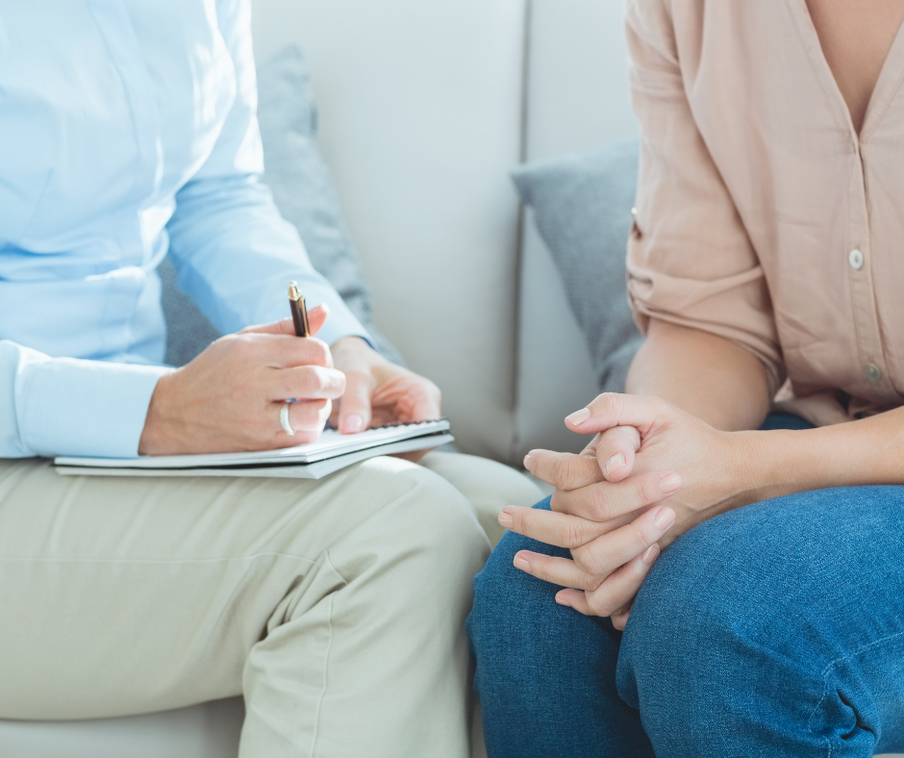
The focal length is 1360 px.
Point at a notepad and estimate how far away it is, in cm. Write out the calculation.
Location: (279, 459)
Edge pixels: (60, 473), (452, 439)
Size in pixels = √((452 - 60)² + (473 - 439)²) = 393 px
Real size ≈ 24.0 cm
Distance from the camera = focal length × real size / size in pixels = 1360 × 24.0 / 393 = 83.1 cm
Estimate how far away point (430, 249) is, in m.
1.265
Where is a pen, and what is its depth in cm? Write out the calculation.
Location: (300, 332)
Edge pixels: (287, 432), (296, 282)
Size in pixels = √((296 - 287)² + (432 - 282)²) = 150 px
Real size ≈ 9.3 cm
Distance from the camera = focal length × real size / size in pixels = 1360 × 9.3 / 150 = 84.3 cm
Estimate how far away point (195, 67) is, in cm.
97.6
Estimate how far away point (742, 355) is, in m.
0.940
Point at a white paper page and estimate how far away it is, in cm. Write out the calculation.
Location: (270, 456)
Edge pixels: (57, 465), (449, 427)
Size in pixels = √((449 - 57)² + (465 - 427)²) = 394 px
Real size ≈ 24.0 cm
Distance from the camera = focal length × real size / size in pixels = 1360 × 24.0 / 394 = 82.8 cm
